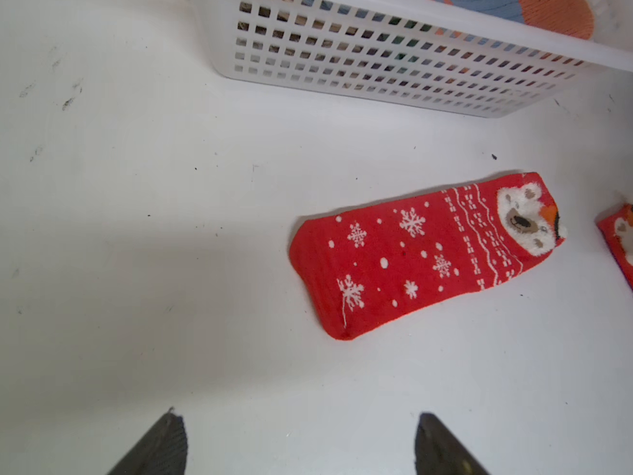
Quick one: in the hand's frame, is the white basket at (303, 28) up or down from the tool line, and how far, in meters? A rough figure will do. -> Up by 0.11 m.
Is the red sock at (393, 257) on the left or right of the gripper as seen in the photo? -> Right.
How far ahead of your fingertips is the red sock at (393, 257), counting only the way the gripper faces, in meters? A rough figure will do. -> 0.15 m.
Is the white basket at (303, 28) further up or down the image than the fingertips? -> Up.
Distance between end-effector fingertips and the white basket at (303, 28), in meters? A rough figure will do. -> 0.19 m.
